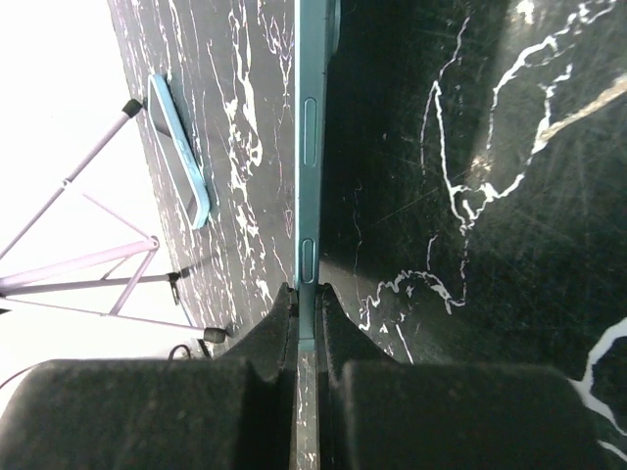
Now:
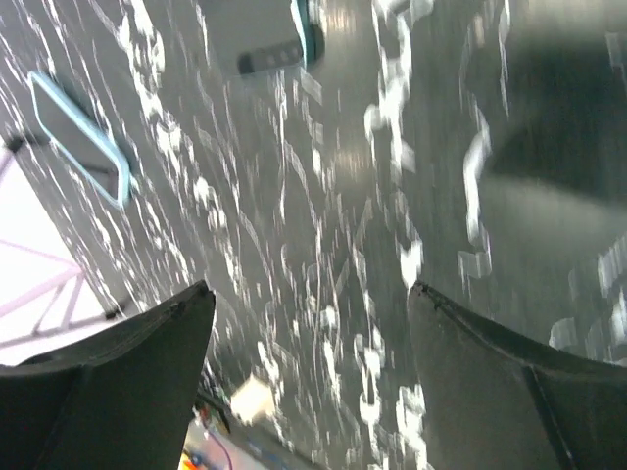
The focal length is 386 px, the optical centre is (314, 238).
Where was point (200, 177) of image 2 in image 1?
[264, 281]
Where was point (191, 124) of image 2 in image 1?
[268, 240]
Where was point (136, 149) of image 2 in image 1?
[218, 201]
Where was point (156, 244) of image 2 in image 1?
[217, 276]
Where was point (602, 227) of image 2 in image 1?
out of view
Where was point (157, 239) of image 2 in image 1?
[218, 274]
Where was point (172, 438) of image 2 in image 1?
on the gripper
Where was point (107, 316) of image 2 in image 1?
[171, 277]
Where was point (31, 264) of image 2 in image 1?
[123, 206]
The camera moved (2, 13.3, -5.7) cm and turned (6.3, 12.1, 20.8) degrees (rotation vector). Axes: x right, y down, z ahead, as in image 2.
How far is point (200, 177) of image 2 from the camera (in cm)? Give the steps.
Match in image 1: (264, 281)
Lens distortion: small
Without the rotation = (264, 281) rotated by (-6.3, -12.1, -20.8) degrees = (206, 358)
Disparity in y = 358 - 177 = 181 px
Pixels from centre = 358 - 238 = 120 px
Depth = (focal length * move down - pixels from centre * move ahead) / disparity = (386 * 13.3 - 120 * (-5.7)) / 181 = (5133.8 - (-684)) / 181 = 5817.8 / 181 = 32.1 cm
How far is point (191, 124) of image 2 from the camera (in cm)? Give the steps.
Match in image 1: (268, 240)
Lens distortion: small
Without the rotation = (268, 240) rotated by (-6.3, -12.1, -20.8) degrees = (195, 315)
Disparity in y = 315 - 124 = 191 px
Pixels from centre = 315 - 238 = 77 px
Depth = (focal length * move down - pixels from centre * move ahead) / disparity = (386 * 13.3 - 77 * (-5.7)) / 191 = (5133.8 - (-438.9)) / 191 = 5572.7 / 191 = 29.2 cm
